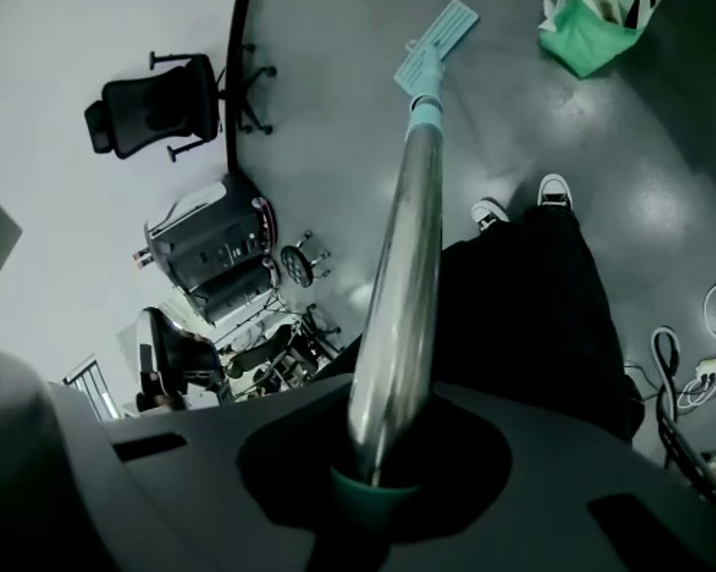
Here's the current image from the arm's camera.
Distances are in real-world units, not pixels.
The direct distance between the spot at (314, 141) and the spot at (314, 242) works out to 0.69 meters.
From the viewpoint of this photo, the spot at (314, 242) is 1.52 meters away.
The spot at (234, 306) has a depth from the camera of 2.35 meters.
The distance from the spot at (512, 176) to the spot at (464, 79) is 0.33 meters.
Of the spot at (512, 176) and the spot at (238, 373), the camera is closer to the spot at (512, 176).
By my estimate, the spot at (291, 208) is 1.51 meters from the camera.
